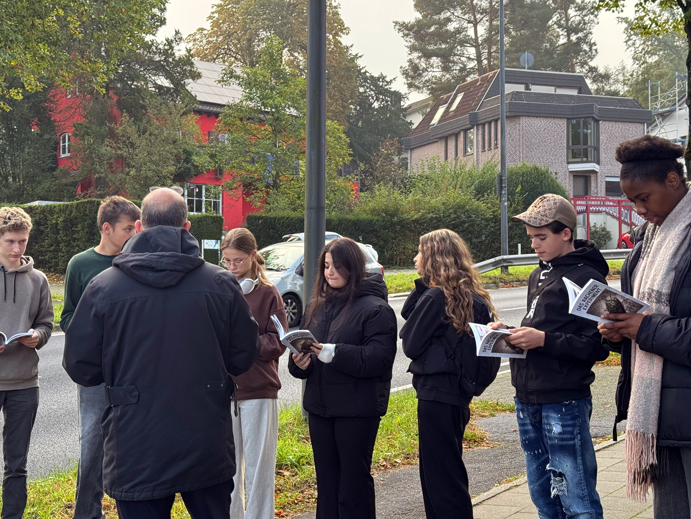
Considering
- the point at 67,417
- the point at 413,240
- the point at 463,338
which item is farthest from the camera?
the point at 413,240

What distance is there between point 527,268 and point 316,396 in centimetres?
2558

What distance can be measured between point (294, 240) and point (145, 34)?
34.2 ft

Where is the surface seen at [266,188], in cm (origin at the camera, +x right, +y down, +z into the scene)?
(-350, -314, 3240)

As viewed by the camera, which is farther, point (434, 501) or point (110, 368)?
point (434, 501)

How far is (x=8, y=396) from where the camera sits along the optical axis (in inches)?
180

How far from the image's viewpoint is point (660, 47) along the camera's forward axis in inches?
2817

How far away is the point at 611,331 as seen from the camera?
3084 mm

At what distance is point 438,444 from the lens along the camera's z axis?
4345mm

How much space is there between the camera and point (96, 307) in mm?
3075

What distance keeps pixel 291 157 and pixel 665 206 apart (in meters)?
29.2

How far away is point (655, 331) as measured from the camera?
291cm

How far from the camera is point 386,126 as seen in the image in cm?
6269

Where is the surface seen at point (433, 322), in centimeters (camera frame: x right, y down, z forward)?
(51, 36, 429)

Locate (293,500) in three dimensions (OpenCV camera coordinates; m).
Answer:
(-0.38, 1.76, 5.38)

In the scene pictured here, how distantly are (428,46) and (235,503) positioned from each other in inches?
2418

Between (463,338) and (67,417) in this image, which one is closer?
(463,338)

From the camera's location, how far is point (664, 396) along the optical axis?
297 cm

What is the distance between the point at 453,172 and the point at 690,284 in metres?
35.6

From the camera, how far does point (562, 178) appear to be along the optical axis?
48.2 meters

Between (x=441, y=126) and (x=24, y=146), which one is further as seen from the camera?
(x=441, y=126)

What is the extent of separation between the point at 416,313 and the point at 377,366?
0.39 m

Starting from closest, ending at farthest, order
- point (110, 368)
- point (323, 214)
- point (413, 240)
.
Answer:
point (110, 368)
point (323, 214)
point (413, 240)
